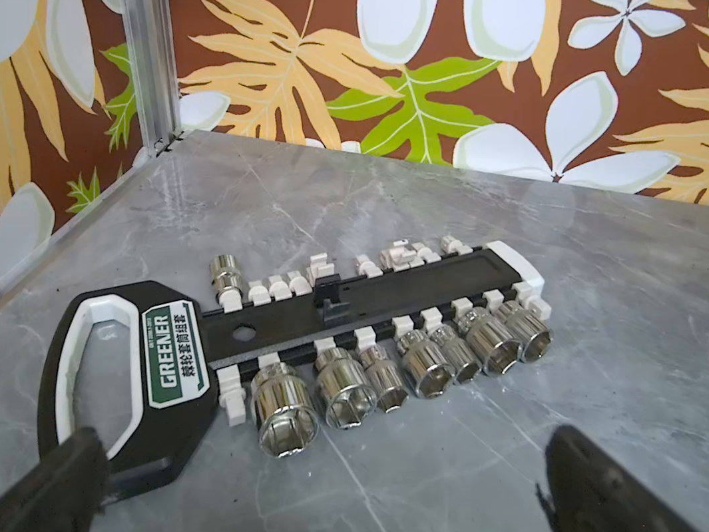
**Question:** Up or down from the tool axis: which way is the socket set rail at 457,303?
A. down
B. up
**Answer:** A

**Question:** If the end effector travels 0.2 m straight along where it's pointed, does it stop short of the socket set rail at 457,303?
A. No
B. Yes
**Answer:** A

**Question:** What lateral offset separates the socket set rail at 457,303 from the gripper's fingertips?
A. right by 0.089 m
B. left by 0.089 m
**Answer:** A

